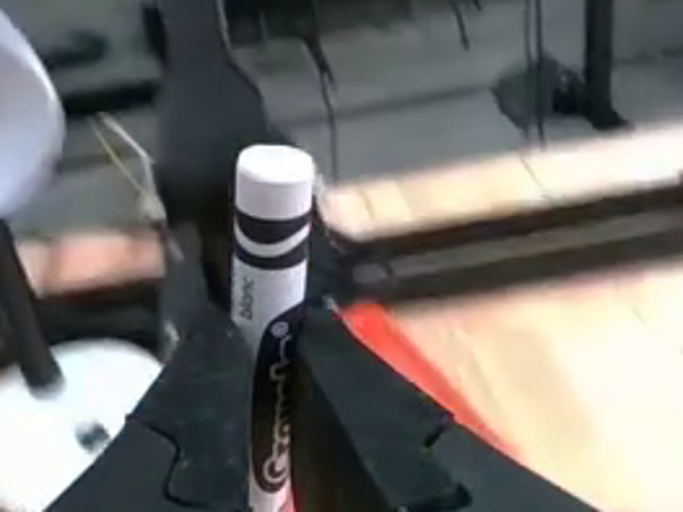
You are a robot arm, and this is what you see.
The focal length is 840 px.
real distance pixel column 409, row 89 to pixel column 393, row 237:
2.495 meters
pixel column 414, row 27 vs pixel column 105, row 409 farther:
pixel column 414, row 27
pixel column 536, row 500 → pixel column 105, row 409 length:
0.456 meters
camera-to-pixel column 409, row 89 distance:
3.056 meters
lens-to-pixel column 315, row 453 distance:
0.083 meters
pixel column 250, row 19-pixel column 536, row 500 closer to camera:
pixel column 536, row 500
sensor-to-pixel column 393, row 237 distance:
0.638 meters
